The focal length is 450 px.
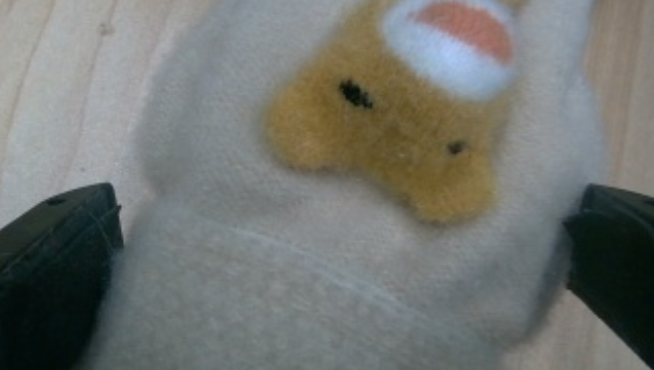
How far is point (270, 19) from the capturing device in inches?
3.48

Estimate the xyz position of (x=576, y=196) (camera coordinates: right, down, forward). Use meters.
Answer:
(0.049, 0.002, 0.088)

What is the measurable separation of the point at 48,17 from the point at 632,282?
0.486ft

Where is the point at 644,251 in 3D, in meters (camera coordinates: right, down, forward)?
(0.050, 0.010, 0.070)

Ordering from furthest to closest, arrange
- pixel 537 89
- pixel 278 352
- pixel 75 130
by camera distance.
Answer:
pixel 75 130 → pixel 537 89 → pixel 278 352

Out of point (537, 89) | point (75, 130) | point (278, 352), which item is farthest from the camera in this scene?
point (75, 130)

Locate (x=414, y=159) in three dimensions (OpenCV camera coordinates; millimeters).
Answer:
(14, -4, 71)

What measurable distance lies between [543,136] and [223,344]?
0.225 ft

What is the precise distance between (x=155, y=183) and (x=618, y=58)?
14.7 cm

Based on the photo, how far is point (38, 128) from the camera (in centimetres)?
11.1

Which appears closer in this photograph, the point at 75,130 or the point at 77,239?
the point at 77,239

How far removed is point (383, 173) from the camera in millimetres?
74

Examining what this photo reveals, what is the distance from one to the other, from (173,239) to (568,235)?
0.073 metres

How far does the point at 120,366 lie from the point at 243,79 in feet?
0.177

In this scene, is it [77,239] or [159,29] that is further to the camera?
[159,29]

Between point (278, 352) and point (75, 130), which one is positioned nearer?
point (278, 352)

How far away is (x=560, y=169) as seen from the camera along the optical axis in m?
0.086

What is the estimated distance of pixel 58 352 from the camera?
0.217ft

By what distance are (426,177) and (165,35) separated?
90 mm

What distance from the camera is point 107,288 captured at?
78 mm

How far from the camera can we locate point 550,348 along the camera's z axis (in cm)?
11.3

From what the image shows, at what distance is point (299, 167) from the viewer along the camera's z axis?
75 millimetres

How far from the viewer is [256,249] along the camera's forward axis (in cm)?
7.2
